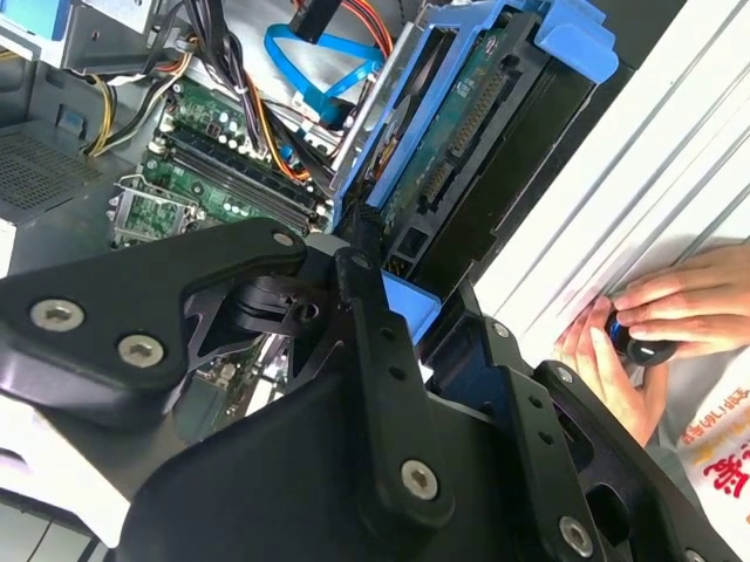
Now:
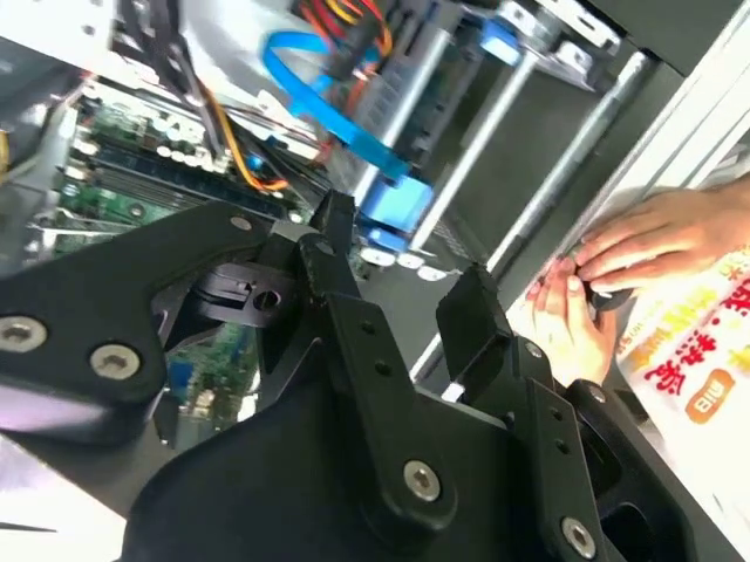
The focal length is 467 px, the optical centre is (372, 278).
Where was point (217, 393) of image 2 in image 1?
[239, 370]
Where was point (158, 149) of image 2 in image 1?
[220, 137]
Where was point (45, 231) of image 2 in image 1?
[125, 190]
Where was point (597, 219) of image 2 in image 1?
[644, 265]
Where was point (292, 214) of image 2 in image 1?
[318, 207]
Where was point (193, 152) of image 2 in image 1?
[244, 142]
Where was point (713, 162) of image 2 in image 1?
out of view
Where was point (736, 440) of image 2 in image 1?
out of view
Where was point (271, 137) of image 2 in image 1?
[300, 130]
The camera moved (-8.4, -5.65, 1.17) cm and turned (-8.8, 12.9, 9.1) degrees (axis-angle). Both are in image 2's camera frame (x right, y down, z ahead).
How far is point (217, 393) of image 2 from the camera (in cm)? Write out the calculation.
In image 1: (239, 370)
Lens distortion: small
With the camera's turn undone = (239, 370) rotated by (8.8, -12.9, -9.1) degrees = (133, 332)
Parallax in x = 133 - 217 = -84 px
Pixels from centre = 133 - 372 = -239 px
Depth = (focal length * move right - pixels from centre * move ahead) / parallax = (467 * (-8.4) - (-239) * 1.17) / (-84) = (-3922.8 - (-279.63)) / (-84) = -3643.17 / (-84) = 43.4 cm
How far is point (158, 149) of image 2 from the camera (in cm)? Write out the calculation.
In image 1: (220, 137)
Lens distortion: small
With the camera's turn undone = (220, 137) rotated by (8.8, -12.9, -9.1) degrees = (46, 72)
Parallax in x = 46 - 158 = -112 px
Pixels from centre = 46 - 372 = -326 px
Depth = (focal length * move right - pixels from centre * move ahead) / parallax = (467 * (-8.4) - (-326) * 1.17) / (-112) = (-3922.8 - (-381.42)) / (-112) = -3541.38 / (-112) = 31.6 cm
